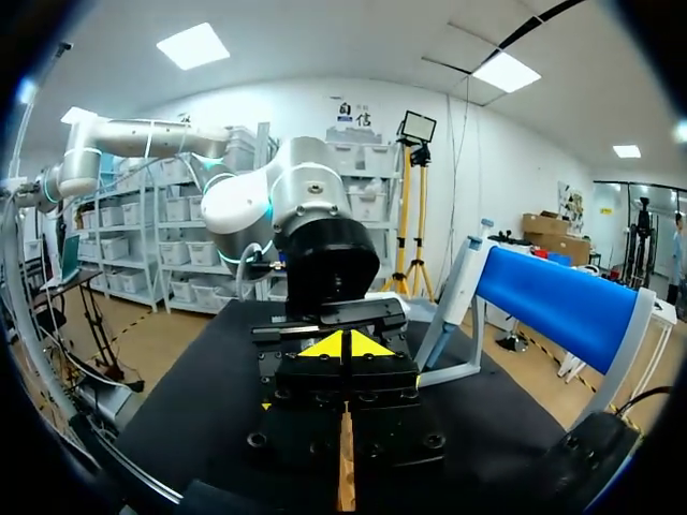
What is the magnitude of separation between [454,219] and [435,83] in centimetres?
168.1

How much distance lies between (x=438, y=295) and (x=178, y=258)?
2902 millimetres

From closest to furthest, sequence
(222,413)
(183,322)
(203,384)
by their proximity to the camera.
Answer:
(222,413) → (203,384) → (183,322)

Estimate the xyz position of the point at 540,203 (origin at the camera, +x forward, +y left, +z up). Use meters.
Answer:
(2.549, -3.025, 0.744)

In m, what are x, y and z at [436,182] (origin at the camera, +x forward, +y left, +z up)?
(2.364, -1.002, 0.770)

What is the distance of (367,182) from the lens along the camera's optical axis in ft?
7.00

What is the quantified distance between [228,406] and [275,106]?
2625mm

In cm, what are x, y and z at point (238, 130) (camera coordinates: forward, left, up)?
(158.0, 93.6, 103.0)

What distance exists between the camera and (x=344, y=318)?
0.18 metres

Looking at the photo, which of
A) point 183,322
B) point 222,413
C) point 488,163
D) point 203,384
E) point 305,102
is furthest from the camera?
point 488,163

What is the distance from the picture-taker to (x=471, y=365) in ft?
1.19

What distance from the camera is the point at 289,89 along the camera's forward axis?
2013 millimetres

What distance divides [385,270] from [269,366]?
1831 mm

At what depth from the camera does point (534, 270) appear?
180 mm

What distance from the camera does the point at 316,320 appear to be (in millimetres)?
178

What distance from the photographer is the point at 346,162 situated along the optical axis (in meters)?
1.75

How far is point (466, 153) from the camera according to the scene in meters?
2.34

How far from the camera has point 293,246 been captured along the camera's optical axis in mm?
146

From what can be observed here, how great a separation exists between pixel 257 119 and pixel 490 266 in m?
2.60

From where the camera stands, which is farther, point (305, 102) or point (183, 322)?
point (305, 102)

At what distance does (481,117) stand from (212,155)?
3.18 m

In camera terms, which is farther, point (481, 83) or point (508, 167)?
point (508, 167)

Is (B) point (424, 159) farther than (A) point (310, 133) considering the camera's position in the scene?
No
